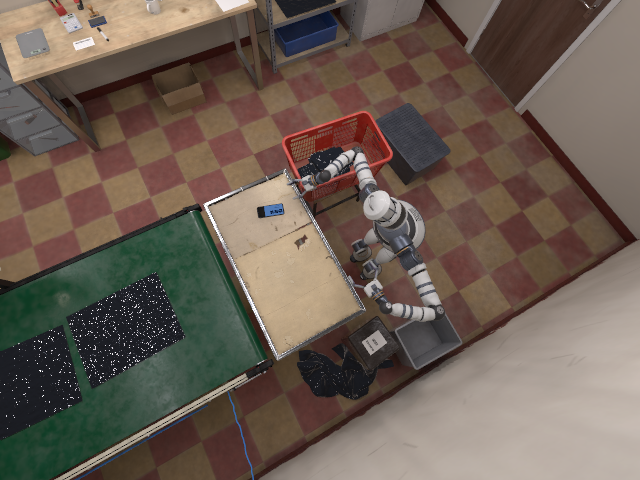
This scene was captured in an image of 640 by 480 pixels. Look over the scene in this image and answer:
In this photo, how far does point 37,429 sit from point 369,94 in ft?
11.50

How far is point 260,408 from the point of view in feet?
7.84

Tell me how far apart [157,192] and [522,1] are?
141.88 inches

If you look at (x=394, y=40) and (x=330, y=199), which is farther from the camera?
(x=394, y=40)

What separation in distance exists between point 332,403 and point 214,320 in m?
1.20

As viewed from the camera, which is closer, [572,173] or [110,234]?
[110,234]

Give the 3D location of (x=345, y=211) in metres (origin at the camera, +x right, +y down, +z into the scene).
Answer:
(0.227, -0.253, 2.917)

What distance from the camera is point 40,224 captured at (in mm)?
2715

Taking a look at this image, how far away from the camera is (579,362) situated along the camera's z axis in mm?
1372

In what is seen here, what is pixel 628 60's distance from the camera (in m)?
2.40

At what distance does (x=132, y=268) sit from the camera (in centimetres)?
185.7

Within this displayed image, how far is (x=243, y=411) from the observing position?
2.38 metres

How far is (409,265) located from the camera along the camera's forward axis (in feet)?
5.68

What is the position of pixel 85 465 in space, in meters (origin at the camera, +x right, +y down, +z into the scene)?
(-1.121, 1.078, 1.569)

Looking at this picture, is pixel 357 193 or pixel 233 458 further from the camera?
pixel 357 193

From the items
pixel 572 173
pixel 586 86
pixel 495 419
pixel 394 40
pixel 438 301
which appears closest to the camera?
pixel 495 419

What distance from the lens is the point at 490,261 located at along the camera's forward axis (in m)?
2.85

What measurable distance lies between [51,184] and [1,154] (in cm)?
49.0

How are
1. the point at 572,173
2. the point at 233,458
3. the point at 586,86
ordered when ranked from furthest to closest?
the point at 572,173, the point at 586,86, the point at 233,458

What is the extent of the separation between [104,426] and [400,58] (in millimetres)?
3927

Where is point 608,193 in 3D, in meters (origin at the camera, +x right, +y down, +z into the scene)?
(2.584, -0.416, 2.941)

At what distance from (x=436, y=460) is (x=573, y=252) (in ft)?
8.47

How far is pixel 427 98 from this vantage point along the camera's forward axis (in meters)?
3.36
